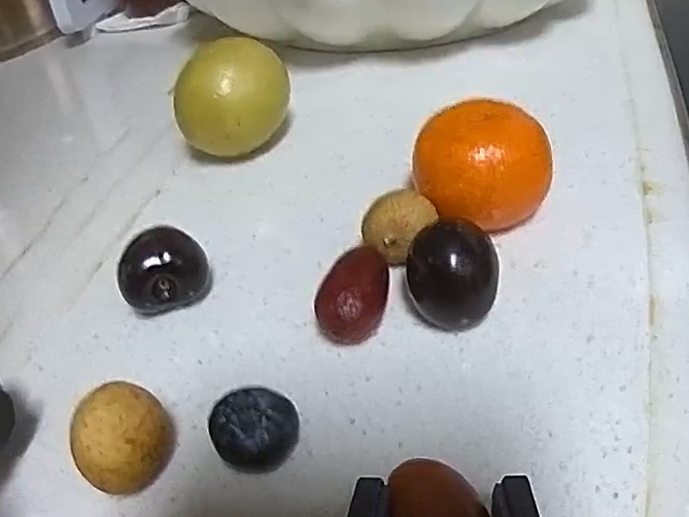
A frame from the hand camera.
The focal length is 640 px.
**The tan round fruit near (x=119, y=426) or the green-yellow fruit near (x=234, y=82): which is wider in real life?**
The green-yellow fruit

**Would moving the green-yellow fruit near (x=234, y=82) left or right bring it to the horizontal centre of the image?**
Right

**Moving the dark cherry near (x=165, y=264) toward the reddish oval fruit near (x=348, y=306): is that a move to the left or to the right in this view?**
Right

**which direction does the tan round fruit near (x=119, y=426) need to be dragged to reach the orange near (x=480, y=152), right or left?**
Right

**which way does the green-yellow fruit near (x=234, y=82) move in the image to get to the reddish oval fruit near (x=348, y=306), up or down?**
Down

